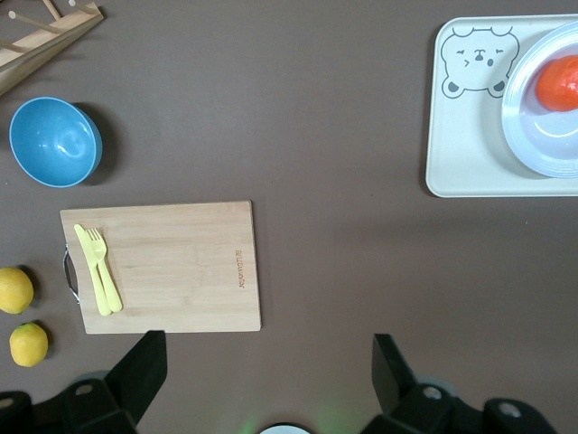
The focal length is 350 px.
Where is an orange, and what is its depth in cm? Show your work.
Position in the image: (556, 88)
Opposite edges: (556, 60), (556, 110)
Size in the image = 110 − 60 = 50 px
Actual size ≈ 7.1 cm
Distance from the camera = focal length × actual size / size in the image = 350 × 7.1 / 50 = 49.7 cm
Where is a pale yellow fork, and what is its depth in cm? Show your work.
Position in the image: (99, 246)
Opposite edges: (93, 228), (118, 310)
Size in the image = √((118 − 93)² + (310 − 228)²) = 86 px
Actual size ≈ 15.4 cm
Distance from the camera = focal length × actual size / size in the image = 350 × 15.4 / 86 = 62.7 cm
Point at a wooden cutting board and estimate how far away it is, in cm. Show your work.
Position in the image: (181, 261)
Opposite edges: (76, 274), (255, 265)
Size in the image = √((255 − 76)² + (274 − 265)²) = 179 px
Actual size ≈ 32.5 cm
Distance from the camera = focal length × actual size / size in the image = 350 × 32.5 / 179 = 63.5 cm
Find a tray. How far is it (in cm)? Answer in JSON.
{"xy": [472, 163], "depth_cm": 56.2}
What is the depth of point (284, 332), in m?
0.649
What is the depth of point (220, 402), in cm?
69.0
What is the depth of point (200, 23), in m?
0.532
